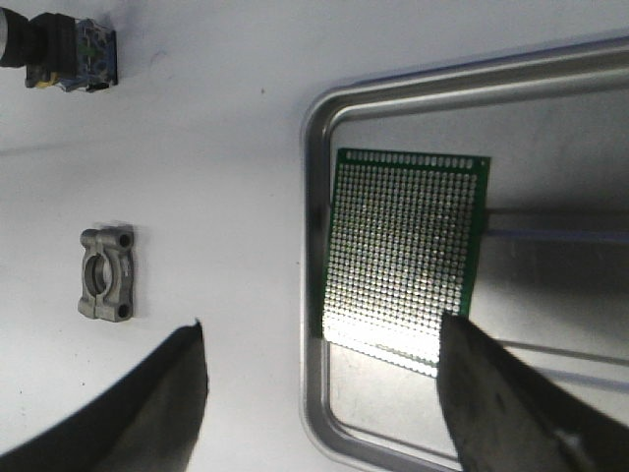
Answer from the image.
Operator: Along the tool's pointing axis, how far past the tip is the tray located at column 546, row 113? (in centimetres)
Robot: 5.7 cm.
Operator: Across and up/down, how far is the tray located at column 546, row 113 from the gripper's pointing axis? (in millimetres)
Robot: 70 mm to the right; 50 mm up.
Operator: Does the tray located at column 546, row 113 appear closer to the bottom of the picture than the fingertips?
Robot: No.
